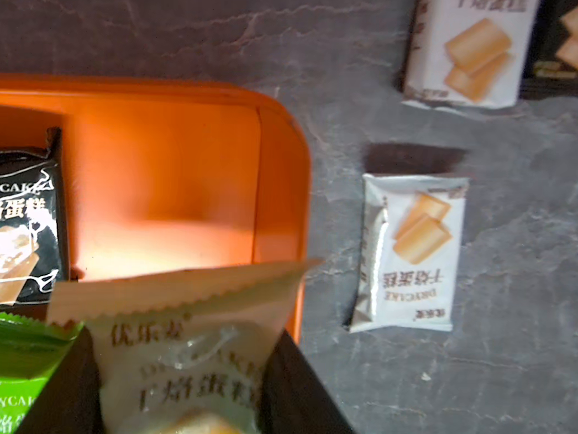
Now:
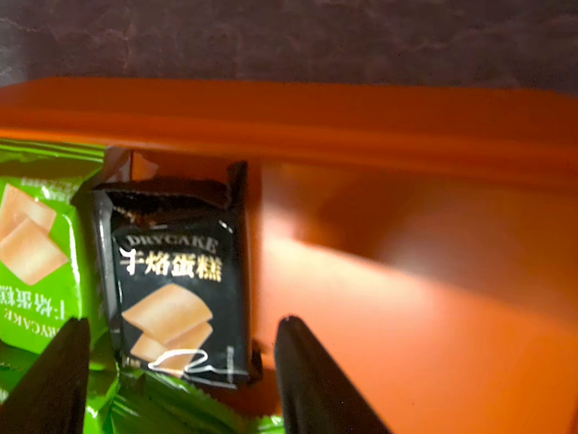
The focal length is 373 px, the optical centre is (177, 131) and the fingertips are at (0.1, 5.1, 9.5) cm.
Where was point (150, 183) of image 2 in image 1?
out of view
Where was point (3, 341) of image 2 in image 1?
out of view
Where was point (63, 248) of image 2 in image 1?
out of view
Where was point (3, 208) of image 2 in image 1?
out of view
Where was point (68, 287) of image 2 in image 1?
out of view
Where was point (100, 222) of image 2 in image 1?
out of view
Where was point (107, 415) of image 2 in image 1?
out of view
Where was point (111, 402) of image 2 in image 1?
out of view
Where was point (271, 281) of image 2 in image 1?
[83, 221]
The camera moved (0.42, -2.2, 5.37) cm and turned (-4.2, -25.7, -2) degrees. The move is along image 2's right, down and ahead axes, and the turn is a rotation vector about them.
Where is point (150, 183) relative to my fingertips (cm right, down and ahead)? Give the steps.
In image 1: out of view, so can't triangulate
Depth ≈ 11.9 cm
Right of the camera ≈ -0.9 cm
Down from the camera ≈ 1.5 cm
Offset = (right, down, depth) - fingertips = (-0.9, 1.5, 11.9) - (0.1, 5.1, 9.5) = (-1.0, -3.6, 2.4) cm
Between the fingers? no
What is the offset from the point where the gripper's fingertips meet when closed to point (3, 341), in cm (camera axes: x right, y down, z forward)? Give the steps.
In image 1: out of view, so can't triangulate
Depth ≈ 14.1 cm
Right of the camera ≈ -6.6 cm
Down from the camera ≈ 7.4 cm
Offset = (right, down, depth) - fingertips = (-6.6, 7.4, 14.1) - (0.1, 5.1, 9.5) = (-6.7, 2.3, 4.6) cm
Between the fingers? no
